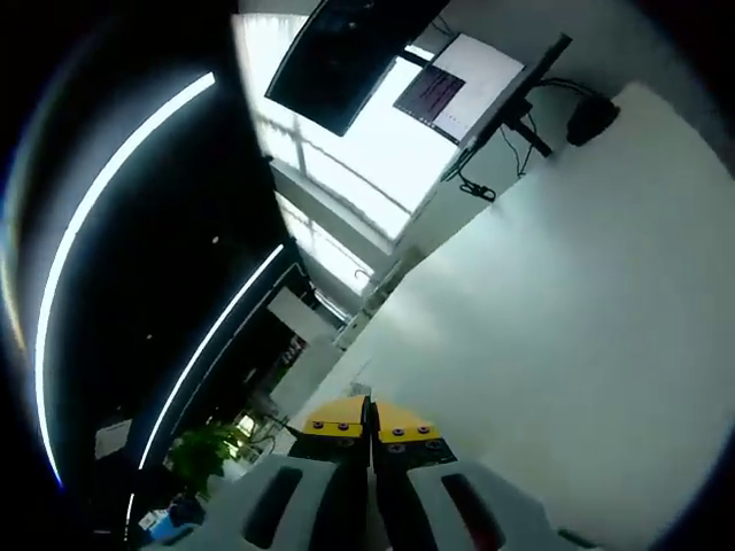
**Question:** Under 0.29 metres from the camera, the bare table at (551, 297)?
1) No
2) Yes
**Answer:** 2) Yes

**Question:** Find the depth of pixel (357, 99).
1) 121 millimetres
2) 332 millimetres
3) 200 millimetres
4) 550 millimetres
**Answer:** 4) 550 millimetres

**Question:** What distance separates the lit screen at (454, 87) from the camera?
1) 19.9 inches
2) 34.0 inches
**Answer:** 1) 19.9 inches

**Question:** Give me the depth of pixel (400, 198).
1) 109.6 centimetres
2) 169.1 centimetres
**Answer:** 2) 169.1 centimetres

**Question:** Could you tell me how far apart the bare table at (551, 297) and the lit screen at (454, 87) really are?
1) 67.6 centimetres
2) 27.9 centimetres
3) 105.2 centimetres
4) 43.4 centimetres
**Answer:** 1) 67.6 centimetres

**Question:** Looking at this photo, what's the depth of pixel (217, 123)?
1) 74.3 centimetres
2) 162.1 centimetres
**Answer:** 2) 162.1 centimetres

